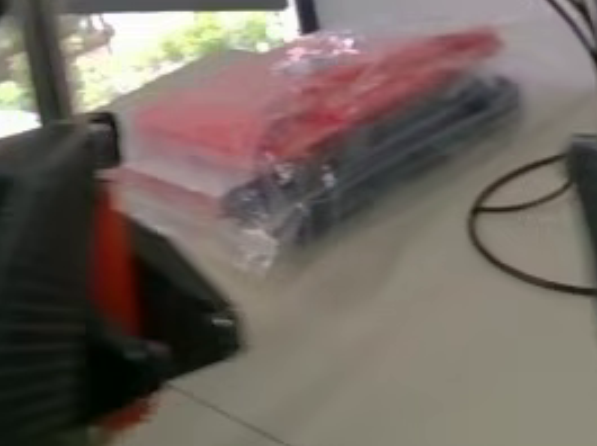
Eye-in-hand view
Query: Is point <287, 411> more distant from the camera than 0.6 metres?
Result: no
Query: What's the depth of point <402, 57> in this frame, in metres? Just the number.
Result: 0.594
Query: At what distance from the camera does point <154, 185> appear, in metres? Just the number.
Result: 0.563
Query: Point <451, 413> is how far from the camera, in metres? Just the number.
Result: 0.383
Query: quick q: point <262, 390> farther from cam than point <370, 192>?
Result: no
